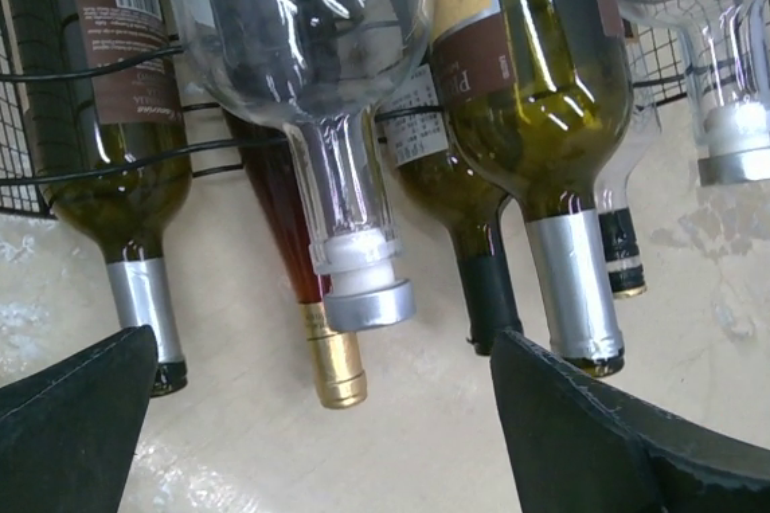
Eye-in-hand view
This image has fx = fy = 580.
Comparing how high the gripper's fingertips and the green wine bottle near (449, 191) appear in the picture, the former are lower.
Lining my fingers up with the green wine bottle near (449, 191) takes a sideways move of 2.4 inches right.
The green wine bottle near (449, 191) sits 12.4 inches from the camera.
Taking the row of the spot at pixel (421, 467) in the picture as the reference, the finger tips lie above it.
